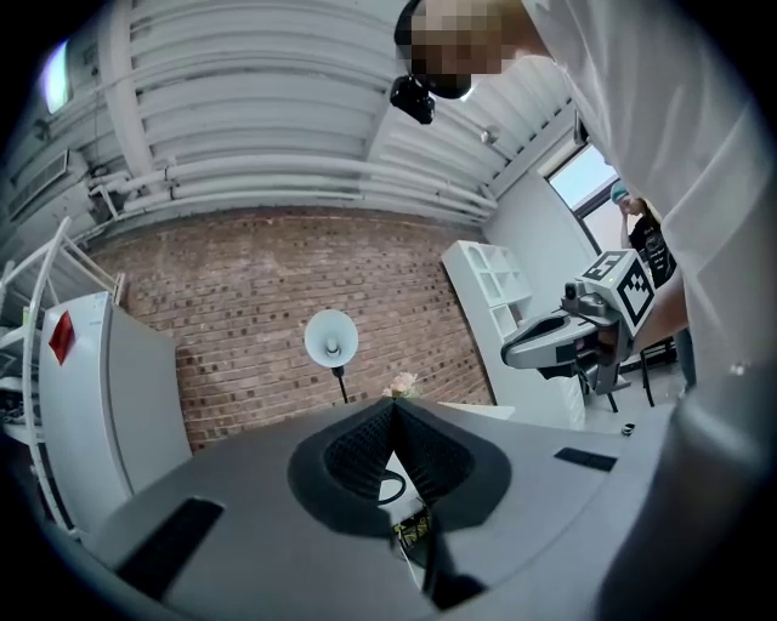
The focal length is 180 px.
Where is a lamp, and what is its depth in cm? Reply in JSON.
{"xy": [330, 332], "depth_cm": 50.6}
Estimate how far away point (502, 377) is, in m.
1.337
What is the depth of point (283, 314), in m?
1.025
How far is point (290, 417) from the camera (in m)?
0.842
